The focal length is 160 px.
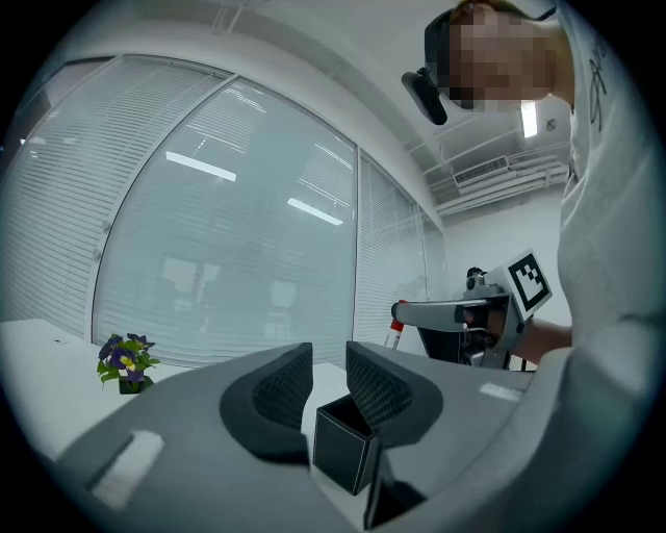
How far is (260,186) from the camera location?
60.1cm

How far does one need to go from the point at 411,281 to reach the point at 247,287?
4.232 ft

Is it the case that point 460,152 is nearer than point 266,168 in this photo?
No

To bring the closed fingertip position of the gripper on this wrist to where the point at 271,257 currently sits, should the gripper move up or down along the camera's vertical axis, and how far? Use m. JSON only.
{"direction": "up", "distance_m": 0.087}

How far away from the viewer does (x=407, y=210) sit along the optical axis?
1545 mm

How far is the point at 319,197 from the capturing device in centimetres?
80.0

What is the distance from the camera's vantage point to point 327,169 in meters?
0.872

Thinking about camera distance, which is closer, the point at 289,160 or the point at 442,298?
the point at 289,160

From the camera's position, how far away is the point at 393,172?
4.998 ft

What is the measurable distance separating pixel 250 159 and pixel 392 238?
109.7 cm

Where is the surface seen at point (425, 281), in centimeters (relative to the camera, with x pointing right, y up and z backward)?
(98.8, -16.6, -153.6)

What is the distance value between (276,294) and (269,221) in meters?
0.300

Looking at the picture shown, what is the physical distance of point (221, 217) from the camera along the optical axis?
0.492m

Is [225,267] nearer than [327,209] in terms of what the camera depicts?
Yes

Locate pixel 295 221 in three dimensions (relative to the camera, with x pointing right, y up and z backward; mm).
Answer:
(-171, 205, -688)

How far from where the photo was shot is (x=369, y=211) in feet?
3.513

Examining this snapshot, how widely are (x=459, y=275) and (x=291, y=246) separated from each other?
279.0cm

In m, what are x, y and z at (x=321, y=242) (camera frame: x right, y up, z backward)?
(-0.058, 0.119, -0.762)

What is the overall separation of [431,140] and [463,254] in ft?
6.307

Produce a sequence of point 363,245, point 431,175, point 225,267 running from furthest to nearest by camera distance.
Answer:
point 431,175 → point 363,245 → point 225,267

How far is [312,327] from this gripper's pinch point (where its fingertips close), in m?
0.604

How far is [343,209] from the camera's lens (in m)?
0.902

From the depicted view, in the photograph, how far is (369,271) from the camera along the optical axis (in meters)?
0.954

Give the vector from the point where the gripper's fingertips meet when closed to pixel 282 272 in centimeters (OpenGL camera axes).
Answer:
(-21.2, 2.9, -50.9)

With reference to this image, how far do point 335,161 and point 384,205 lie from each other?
21.25 inches

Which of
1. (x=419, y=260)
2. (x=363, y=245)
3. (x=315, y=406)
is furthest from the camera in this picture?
(x=419, y=260)

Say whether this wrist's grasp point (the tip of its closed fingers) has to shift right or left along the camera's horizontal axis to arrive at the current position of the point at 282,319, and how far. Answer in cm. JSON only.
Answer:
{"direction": "left", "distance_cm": 20.7}
